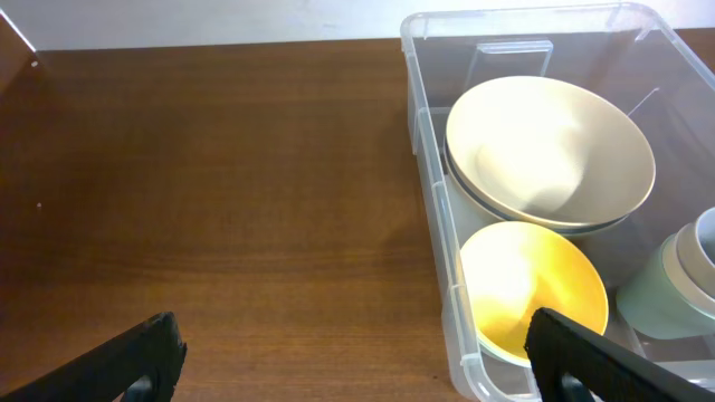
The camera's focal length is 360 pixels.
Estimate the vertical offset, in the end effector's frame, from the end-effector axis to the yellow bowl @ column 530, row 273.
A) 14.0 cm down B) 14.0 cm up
A

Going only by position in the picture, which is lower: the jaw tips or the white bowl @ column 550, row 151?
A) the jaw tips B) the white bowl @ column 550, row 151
A

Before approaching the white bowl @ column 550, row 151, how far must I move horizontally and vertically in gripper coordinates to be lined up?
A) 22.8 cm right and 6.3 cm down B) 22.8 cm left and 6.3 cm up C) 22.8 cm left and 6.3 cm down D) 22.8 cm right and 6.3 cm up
A

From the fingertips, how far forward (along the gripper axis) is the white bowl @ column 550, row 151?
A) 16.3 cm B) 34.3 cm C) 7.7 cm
B

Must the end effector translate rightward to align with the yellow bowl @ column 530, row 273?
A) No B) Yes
B

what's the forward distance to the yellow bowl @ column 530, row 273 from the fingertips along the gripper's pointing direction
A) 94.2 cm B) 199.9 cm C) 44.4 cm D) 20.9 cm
D

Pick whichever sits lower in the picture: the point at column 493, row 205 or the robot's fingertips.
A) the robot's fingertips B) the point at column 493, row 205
A

